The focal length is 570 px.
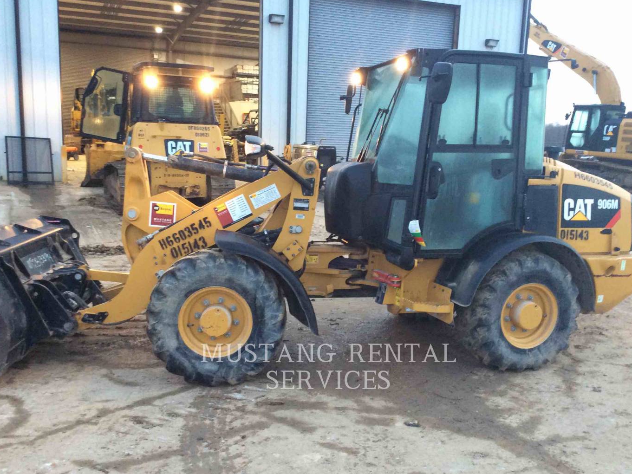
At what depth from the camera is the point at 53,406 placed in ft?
11.7

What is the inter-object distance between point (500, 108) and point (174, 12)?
22.8 meters

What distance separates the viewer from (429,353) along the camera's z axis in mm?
4868

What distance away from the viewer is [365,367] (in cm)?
453

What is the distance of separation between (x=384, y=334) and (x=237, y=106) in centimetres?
1692

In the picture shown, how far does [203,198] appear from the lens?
10834 millimetres

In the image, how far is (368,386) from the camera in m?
4.17

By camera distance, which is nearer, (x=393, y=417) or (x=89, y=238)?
(x=393, y=417)

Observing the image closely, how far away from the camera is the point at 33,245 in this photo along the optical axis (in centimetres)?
445

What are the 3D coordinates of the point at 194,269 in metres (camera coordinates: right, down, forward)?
(-0.82, 0.22, 3.84)

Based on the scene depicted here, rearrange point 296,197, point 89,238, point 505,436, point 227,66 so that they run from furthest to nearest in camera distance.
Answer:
1. point 227,66
2. point 89,238
3. point 296,197
4. point 505,436

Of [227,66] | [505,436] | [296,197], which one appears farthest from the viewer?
[227,66]

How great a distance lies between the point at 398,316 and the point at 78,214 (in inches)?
282

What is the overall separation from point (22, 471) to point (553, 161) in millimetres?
4270

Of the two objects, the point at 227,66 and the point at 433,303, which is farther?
the point at 227,66

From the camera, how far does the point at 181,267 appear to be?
12.6 feet

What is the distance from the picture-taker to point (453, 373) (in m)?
4.47

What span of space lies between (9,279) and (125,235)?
878mm

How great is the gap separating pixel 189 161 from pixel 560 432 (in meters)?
3.14

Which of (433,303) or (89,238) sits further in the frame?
(89,238)

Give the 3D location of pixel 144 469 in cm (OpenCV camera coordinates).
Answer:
(-89, 120, 295)

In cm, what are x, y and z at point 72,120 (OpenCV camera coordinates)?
(-1069, -511, 2500)

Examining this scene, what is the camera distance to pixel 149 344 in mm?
4693
